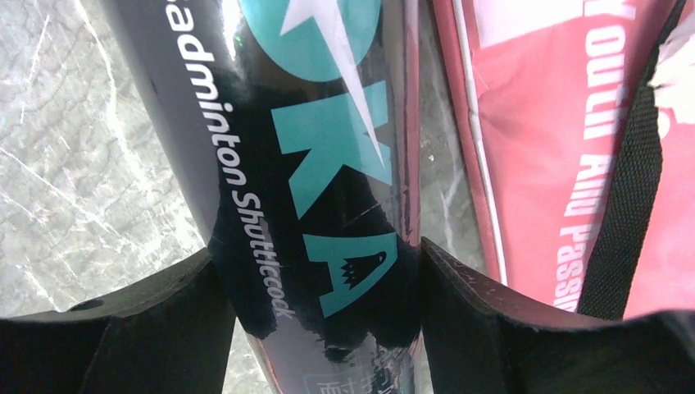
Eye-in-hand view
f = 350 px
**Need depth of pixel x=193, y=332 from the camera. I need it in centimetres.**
Around 6.9 centimetres.

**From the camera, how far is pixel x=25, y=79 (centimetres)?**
Close to 14.7 centimetres.

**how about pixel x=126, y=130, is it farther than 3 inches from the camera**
yes

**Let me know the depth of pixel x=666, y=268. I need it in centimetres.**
It's about 17.5 centimetres away.

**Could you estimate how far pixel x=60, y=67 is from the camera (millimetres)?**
145 millimetres from the camera.

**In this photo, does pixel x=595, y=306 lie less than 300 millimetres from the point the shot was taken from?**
yes

